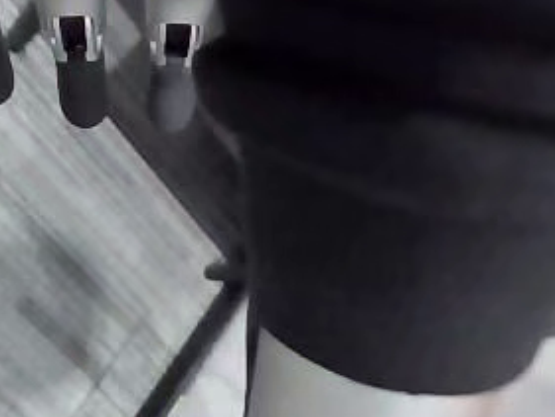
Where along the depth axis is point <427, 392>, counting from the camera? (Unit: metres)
About 0.066 metres
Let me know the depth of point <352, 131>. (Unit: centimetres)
About 5.7 centimetres
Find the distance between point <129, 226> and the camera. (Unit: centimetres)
About 72.7 centimetres
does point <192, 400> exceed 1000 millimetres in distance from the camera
No
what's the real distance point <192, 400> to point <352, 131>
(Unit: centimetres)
About 67.8 centimetres
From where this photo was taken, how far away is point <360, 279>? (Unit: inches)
About 2.4 inches
